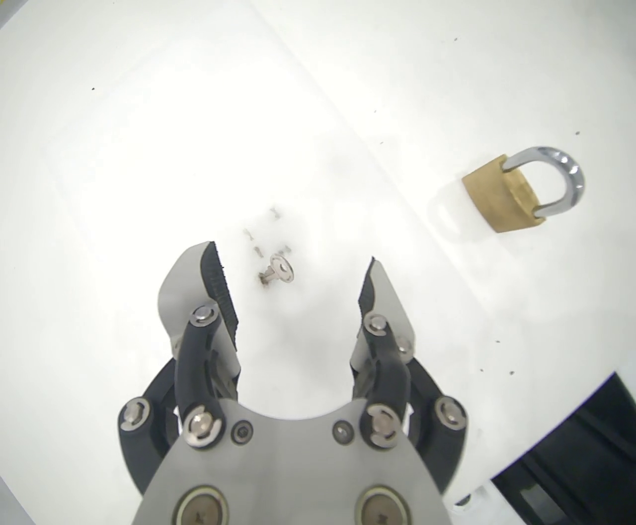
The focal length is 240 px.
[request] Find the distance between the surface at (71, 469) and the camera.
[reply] Roughly 17.1cm
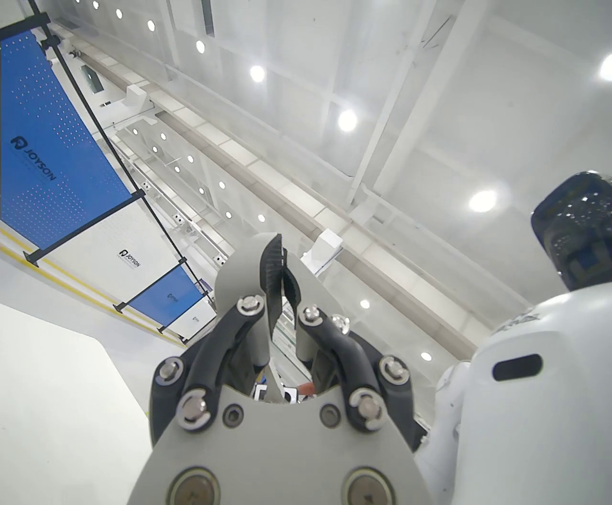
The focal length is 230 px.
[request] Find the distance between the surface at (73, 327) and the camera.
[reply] Roughly 175.9cm
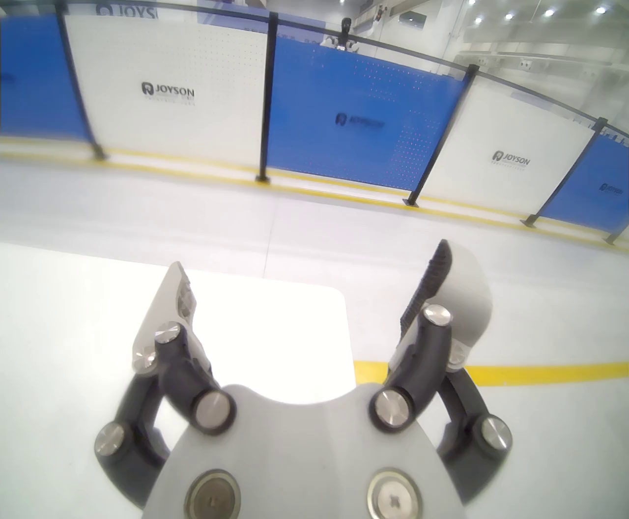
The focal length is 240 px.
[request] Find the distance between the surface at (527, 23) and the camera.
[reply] Roughly 157.8cm
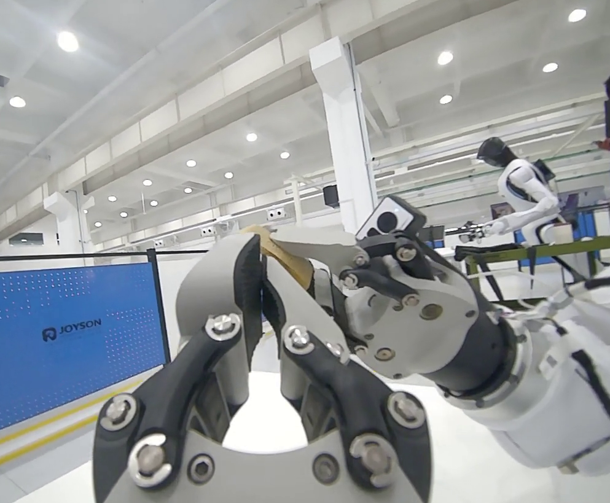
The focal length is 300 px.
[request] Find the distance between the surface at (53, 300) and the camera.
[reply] Roughly 173.4cm
